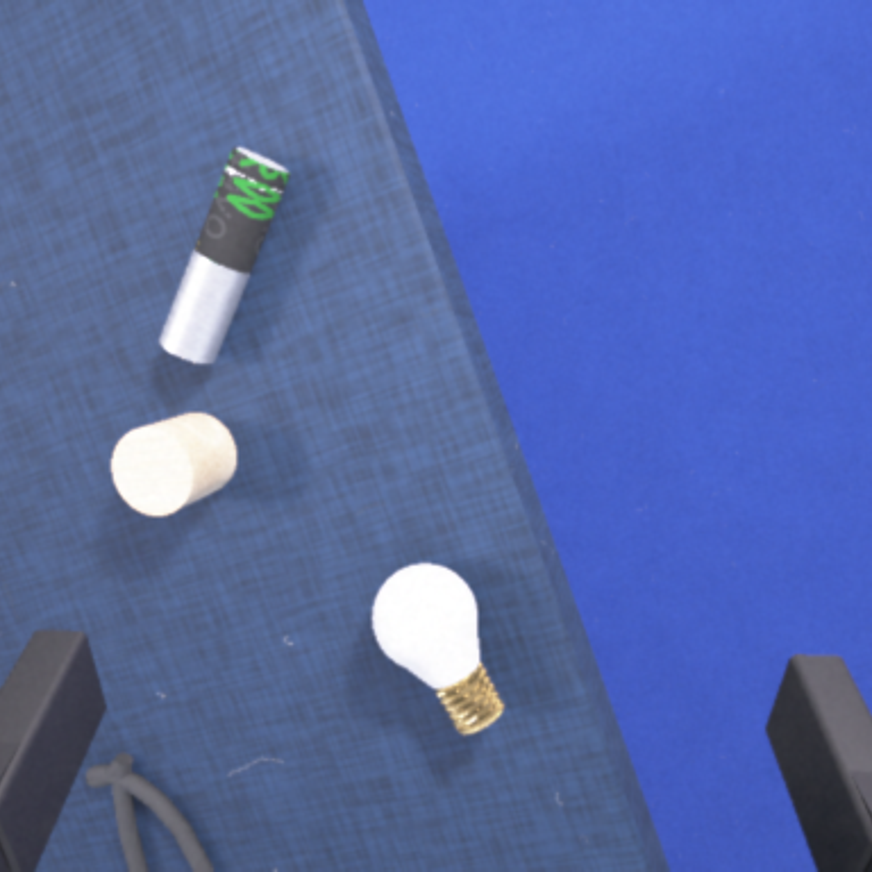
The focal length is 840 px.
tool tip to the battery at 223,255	17.6 cm.
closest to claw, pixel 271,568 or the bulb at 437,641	The bulb at 437,641.
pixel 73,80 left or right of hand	Left.
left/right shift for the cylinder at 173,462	Left by 8.4 cm.
